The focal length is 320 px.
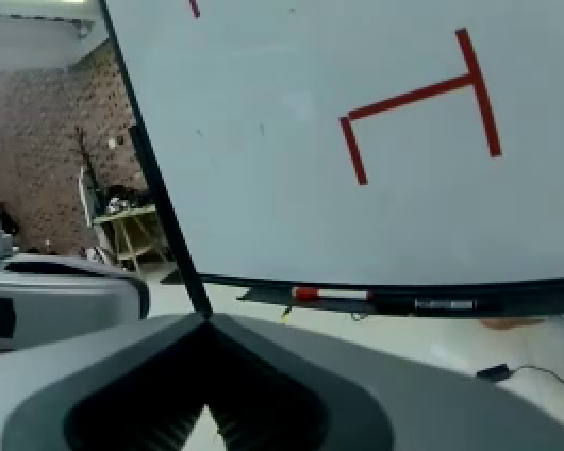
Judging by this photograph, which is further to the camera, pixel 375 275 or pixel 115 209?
pixel 115 209

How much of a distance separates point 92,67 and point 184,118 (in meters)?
3.512

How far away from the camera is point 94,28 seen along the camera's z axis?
2.775 meters

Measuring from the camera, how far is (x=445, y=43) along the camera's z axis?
10.44 inches

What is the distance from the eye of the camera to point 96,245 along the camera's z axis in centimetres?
354.9

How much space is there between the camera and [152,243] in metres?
2.980

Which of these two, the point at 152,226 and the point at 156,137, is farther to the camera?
the point at 152,226

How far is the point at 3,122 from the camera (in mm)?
3584

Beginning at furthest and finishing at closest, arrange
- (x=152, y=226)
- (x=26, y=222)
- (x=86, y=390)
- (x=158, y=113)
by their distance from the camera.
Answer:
(x=26, y=222), (x=152, y=226), (x=158, y=113), (x=86, y=390)

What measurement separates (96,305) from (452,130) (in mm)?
328

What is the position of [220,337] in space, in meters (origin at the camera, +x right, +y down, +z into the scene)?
(-0.019, 0.036, 0.103)

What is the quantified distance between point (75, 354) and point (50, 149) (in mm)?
4570

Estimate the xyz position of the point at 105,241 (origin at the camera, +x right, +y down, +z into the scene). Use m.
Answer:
(-1.807, 0.228, 3.047)

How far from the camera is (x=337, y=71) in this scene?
0.327 m

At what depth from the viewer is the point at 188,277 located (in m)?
0.631

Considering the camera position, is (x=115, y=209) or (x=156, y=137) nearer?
(x=156, y=137)

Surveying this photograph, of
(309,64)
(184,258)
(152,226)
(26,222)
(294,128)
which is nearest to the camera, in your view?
(309,64)

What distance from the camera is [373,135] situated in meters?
0.342

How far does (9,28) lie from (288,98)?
3654 millimetres

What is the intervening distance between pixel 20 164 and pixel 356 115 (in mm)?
5173

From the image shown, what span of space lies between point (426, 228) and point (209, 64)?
34.7 centimetres

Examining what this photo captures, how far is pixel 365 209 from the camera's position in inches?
15.20

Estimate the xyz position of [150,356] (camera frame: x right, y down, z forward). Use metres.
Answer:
(-0.034, 0.036, 0.081)
